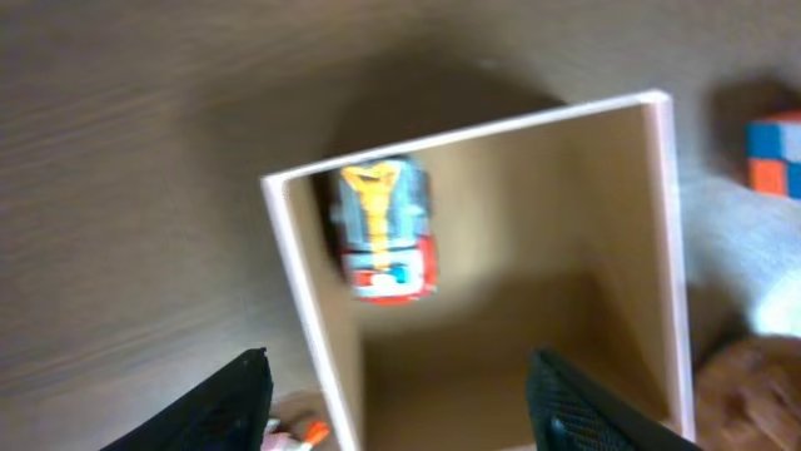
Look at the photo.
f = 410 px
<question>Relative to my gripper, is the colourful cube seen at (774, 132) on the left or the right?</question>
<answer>right</answer>
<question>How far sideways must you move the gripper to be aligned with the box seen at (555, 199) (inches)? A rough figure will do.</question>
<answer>4 right</answer>
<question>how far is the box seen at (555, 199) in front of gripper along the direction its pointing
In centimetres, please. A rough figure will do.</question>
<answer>20</answer>
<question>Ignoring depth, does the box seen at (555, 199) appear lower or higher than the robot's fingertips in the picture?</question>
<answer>higher</answer>
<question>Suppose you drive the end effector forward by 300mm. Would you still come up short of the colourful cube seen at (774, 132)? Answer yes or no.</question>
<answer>no</answer>
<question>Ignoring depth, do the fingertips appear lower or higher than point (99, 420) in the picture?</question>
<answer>higher</answer>
